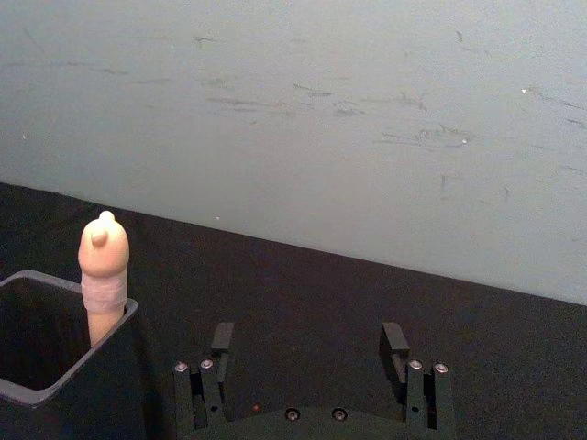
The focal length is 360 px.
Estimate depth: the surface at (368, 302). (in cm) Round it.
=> Looks like 36 cm.
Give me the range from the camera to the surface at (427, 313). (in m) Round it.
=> I'd estimate 0.36 m.
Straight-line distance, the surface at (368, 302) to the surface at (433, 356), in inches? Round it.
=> Looks like 3 in.
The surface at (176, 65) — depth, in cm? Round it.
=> I'd say 40 cm.
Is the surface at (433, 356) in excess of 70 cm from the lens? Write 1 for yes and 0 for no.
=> 0
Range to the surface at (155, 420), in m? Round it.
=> Close to 0.25 m.
